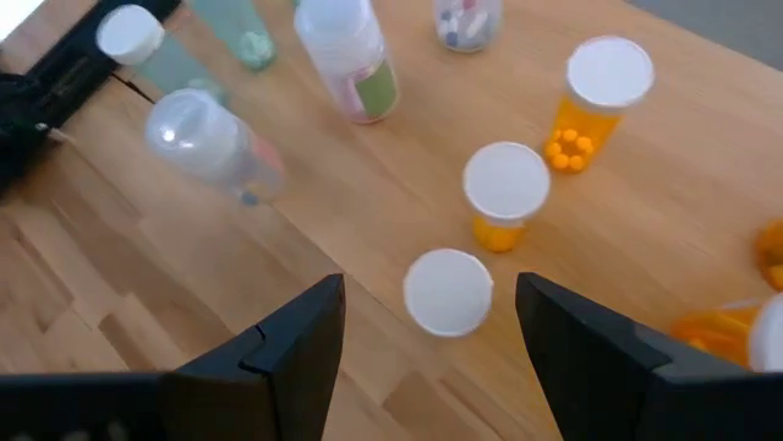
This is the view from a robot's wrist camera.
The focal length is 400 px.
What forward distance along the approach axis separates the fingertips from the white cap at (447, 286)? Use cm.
The forward offset of the white cap at (447, 286) from the gripper's fingertips along the tool axis is 0.7 cm.

